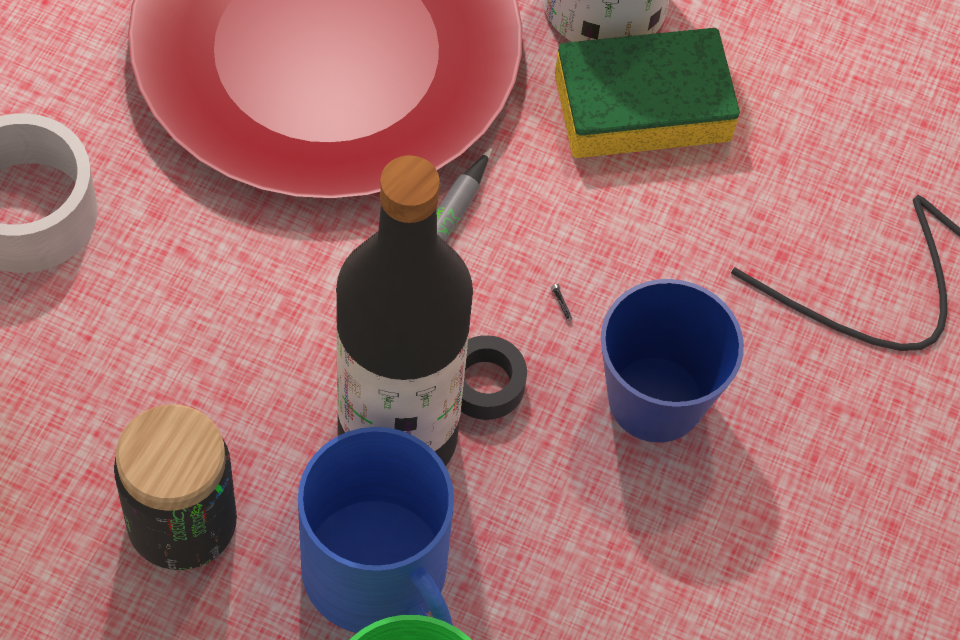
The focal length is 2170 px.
### Estimate the true distance between the bottle at pixel x=404, y=317 and pixel x=406, y=90. [centimeters]
Approximately 35 cm.

### the bottle at pixel x=404, y=317 vs the bolt at pixel x=561, y=301, which is further away
The bolt is more distant.

### What distance separates pixel x=357, y=491 from the sponge at pixel x=646, y=92 (centimeters)?
~35 cm

### What depth does the camera see the sponge at pixel x=646, y=92 at (centimeters)?
That's 146 cm.

### How far from the camera would you say pixel x=357, y=491 is (centimeters)?
Roughly 132 cm from the viewpoint.

### What's the range from the camera to pixel x=154, y=88 (centimeters)?
Somewhere near 145 cm.

### Pixel x=654, y=144 closer than 90 cm to the lens?
no

